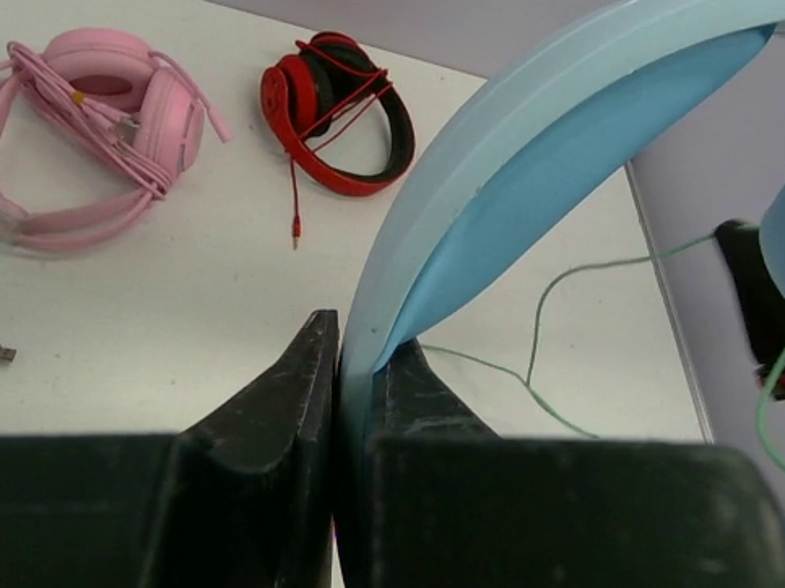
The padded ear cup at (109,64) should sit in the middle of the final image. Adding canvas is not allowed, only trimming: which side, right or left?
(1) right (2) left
(1)
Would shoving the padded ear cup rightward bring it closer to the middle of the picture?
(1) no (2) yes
(2)
